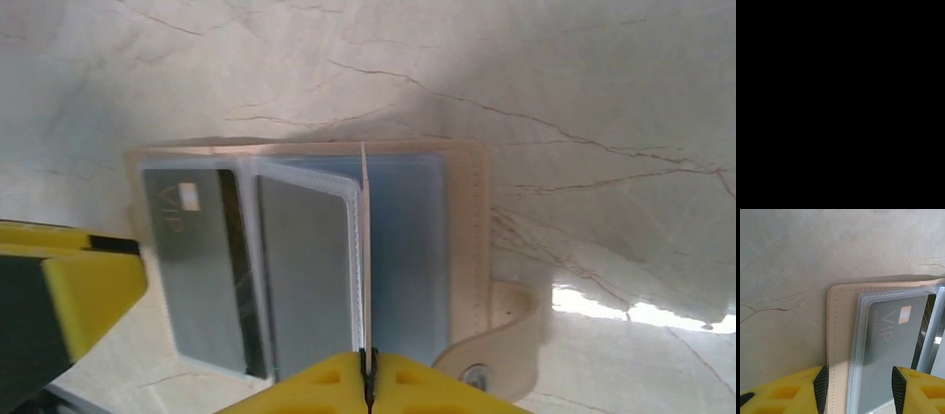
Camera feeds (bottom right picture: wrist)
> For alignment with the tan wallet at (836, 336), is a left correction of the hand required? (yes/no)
Yes.
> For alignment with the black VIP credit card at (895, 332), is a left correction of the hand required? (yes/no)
No.
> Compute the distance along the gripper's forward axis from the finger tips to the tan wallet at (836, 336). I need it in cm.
I'd say 0.9 centimetres.
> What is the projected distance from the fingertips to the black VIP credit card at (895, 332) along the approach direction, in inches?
0.7 inches.
